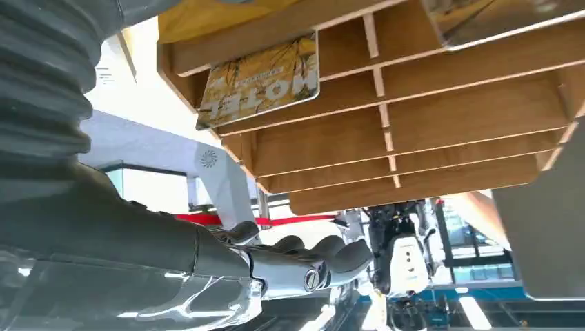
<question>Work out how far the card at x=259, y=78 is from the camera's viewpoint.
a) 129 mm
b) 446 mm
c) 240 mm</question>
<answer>a</answer>
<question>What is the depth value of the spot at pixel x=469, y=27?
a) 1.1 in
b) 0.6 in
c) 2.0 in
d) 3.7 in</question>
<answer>d</answer>
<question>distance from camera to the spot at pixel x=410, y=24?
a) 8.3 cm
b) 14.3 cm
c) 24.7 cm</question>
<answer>b</answer>
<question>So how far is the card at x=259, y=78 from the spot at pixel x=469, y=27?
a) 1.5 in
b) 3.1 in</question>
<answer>b</answer>
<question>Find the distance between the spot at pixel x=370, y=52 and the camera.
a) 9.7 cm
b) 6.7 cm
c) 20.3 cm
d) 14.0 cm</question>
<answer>d</answer>
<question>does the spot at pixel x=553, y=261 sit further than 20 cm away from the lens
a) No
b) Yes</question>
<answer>b</answer>
